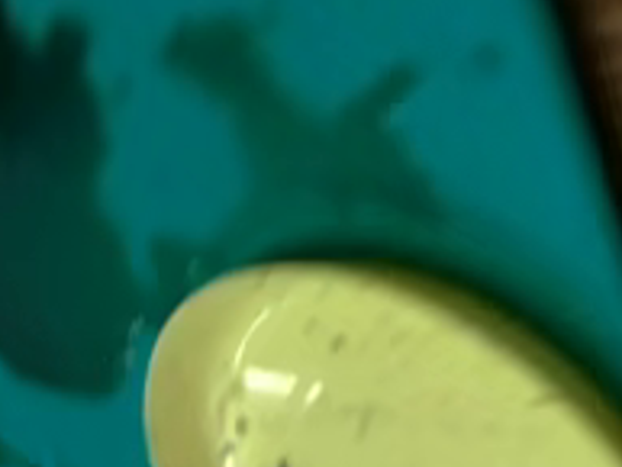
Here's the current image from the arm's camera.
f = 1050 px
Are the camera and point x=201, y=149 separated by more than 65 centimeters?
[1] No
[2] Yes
1
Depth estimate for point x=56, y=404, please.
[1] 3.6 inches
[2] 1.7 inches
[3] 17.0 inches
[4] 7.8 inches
3
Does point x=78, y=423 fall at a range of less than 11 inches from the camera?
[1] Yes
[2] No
2
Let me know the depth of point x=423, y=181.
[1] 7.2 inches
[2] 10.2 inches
2
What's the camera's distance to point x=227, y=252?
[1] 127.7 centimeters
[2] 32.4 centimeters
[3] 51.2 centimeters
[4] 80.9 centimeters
2
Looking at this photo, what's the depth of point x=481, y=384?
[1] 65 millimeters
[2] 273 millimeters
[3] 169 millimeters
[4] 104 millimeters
2
